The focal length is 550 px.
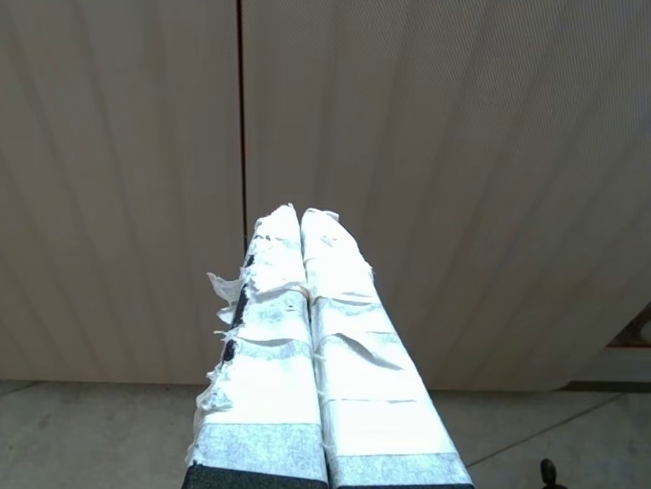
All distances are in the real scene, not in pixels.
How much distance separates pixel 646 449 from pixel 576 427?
3.48 inches

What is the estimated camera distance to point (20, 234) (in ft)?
1.52

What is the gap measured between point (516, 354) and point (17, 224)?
22.31 inches

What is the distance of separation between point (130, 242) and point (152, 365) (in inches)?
9.78

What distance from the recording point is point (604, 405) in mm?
825

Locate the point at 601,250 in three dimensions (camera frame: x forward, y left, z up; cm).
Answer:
(53.3, -24.6, -0.6)

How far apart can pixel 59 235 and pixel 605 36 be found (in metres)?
0.43

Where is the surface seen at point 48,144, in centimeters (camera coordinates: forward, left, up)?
(38.8, 20.4, 7.4)

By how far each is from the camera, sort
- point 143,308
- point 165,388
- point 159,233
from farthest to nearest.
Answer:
point 165,388, point 143,308, point 159,233

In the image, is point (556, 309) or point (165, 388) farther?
point (165, 388)

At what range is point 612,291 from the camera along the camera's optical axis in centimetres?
58.9

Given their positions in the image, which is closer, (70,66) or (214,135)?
(70,66)

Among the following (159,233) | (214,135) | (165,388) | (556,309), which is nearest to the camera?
(214,135)

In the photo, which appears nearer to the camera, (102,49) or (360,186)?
(102,49)

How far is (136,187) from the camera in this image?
0.43 meters

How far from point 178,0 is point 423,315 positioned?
41.0cm

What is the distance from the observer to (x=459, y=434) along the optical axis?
77.3cm

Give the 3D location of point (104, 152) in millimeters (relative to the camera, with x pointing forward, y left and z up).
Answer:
(397, 165, 69)

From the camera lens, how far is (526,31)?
1.153 feet

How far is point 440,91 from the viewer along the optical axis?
38.0 centimetres

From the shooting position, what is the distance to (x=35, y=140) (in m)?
0.38

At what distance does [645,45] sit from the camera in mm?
367

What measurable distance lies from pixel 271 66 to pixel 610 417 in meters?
0.72
